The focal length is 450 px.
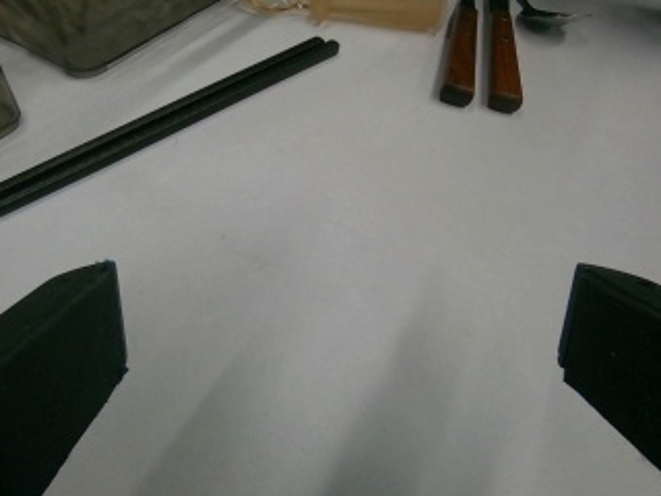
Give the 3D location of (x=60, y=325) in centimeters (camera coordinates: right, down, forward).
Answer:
(-3.9, 1.1, 6.2)

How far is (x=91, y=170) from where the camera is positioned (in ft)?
0.536

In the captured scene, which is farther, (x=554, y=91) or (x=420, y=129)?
(x=554, y=91)

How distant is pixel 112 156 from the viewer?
16.8 centimetres

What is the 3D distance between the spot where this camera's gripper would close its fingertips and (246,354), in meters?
0.042

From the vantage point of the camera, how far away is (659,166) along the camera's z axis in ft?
0.759

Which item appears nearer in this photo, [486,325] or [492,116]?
[486,325]

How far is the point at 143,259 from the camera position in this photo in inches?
5.76

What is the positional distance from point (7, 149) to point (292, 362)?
0.136 m

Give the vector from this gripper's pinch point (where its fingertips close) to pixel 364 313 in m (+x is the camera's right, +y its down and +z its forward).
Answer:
(0.009, 0.014, 0.036)

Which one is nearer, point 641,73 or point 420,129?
point 420,129

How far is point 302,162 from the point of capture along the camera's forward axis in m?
0.187

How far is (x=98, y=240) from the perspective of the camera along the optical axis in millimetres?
147

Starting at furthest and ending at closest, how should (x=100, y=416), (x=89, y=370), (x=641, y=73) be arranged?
(x=641, y=73)
(x=100, y=416)
(x=89, y=370)

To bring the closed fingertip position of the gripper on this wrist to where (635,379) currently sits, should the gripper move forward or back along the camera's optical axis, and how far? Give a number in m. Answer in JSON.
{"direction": "back", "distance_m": 0.043}

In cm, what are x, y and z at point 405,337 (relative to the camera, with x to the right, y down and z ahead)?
(2.4, 2.9, 14.8)

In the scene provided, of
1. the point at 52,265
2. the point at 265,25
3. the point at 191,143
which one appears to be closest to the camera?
the point at 52,265

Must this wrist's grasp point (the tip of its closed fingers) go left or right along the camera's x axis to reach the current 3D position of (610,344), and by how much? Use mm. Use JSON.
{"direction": "right", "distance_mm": 43}

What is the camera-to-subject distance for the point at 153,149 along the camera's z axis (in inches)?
6.94

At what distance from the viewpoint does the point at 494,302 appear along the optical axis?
0.534 feet

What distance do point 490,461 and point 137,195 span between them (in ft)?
0.476

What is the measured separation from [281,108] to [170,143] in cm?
5.5

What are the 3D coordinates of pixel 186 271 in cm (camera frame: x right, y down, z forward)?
(-4.8, 0.8, 14.6)

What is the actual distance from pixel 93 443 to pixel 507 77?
241 mm

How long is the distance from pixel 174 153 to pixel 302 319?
0.287 ft

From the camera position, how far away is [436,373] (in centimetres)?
14.2
